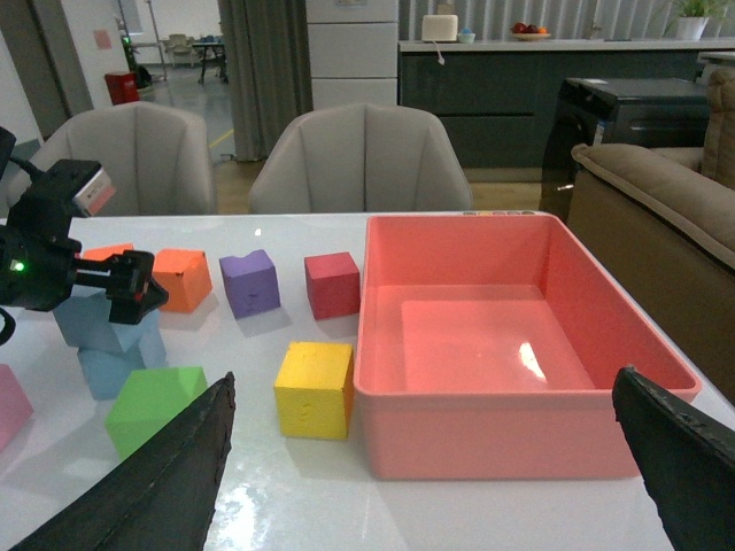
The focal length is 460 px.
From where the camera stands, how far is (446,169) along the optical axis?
982 millimetres

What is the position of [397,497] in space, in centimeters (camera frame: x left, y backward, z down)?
(-2.4, -36.3, 17.3)

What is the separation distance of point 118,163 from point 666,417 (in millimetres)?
1197

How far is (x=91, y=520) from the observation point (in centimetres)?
6.3

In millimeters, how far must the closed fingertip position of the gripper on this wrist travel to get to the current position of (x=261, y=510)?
313

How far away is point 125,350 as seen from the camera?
428 millimetres

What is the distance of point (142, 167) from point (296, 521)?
3.163ft

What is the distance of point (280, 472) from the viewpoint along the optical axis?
0.38 meters

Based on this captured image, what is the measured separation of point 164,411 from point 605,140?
6.164 ft

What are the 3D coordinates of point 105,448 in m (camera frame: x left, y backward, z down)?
(0.238, -0.410, 0.151)

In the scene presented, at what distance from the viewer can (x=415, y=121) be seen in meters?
1.01

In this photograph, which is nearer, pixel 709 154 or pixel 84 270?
pixel 84 270

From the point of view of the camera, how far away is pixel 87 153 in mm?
1036

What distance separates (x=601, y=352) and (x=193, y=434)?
17.91 inches

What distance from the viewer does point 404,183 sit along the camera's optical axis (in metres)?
1.05

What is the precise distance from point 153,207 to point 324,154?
425mm

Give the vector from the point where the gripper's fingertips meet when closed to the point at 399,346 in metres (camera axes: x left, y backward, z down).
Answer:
(-0.027, -0.425, 0.052)

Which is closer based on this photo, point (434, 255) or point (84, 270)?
point (84, 270)

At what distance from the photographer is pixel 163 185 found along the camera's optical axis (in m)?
1.05

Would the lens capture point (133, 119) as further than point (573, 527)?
Yes

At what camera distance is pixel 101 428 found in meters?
0.43

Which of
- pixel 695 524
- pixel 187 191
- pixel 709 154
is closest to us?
pixel 695 524

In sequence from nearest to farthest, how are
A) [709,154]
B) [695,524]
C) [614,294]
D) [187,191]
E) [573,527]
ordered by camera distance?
1. [695,524]
2. [573,527]
3. [614,294]
4. [187,191]
5. [709,154]

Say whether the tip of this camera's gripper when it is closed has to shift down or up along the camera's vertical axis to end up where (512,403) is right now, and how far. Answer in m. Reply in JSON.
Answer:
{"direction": "down", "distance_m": 0.063}

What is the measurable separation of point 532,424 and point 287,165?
0.82m

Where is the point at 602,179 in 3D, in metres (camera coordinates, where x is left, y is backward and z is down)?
(-0.790, -1.535, -0.343)

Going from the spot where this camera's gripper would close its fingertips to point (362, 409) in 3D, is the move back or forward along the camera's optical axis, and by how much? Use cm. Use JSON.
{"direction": "forward", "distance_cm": 22.8}
